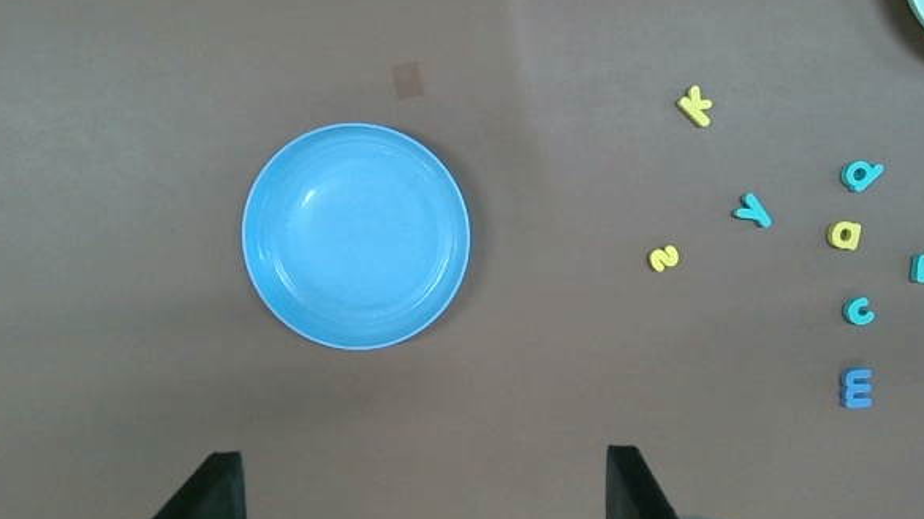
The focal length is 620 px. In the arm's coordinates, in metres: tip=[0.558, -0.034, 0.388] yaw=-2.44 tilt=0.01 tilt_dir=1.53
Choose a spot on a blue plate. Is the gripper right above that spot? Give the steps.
Blue plate: pixel (355, 212)
Where the gripper would land: (459, 258)
Offset right in the picture: about -0.092 m
Offset up in the picture: about 0.040 m
Picture right, in the arm's axes = (cos(yaw), sin(yaw)) = (cos(-2.44), sin(-2.44)) = (-0.764, -0.645)
Picture up, in the arm's axes = (-sin(yaw), cos(yaw)) = (0.645, -0.764)
Move = offset right * picture right + offset up * picture up = -0.092 * (-0.764, -0.645) + 0.040 * (0.645, -0.764) = (0.096, 0.029) m
New position = tip + move = (0.558, -0.034) + (0.096, 0.029) = (0.654, -0.005) m
Length of the move = sqrt(0.096^2 + 0.029^2) = 0.100 m
Lined up (within 0.02 m)? 0.100 >= 0.02, so no
